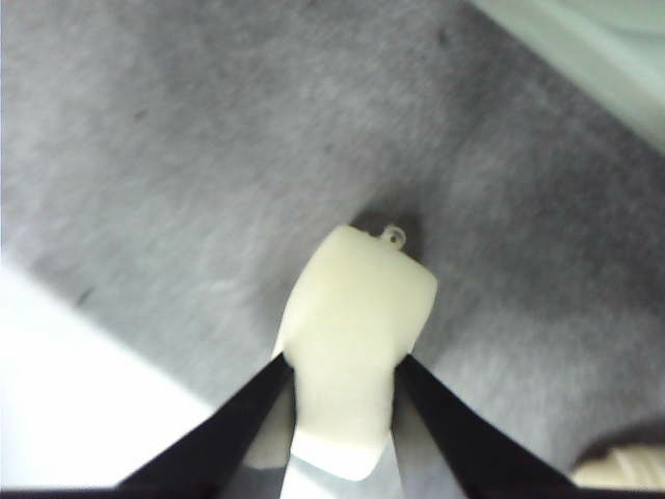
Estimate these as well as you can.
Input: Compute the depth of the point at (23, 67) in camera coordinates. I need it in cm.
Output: 14.6
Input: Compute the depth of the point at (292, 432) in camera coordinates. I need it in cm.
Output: 11.0
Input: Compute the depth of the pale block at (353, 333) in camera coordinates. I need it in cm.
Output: 10.6
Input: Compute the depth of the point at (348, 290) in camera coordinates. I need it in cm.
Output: 10.8
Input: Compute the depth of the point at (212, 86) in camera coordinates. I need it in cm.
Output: 13.8
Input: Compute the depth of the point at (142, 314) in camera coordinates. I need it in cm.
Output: 16.1
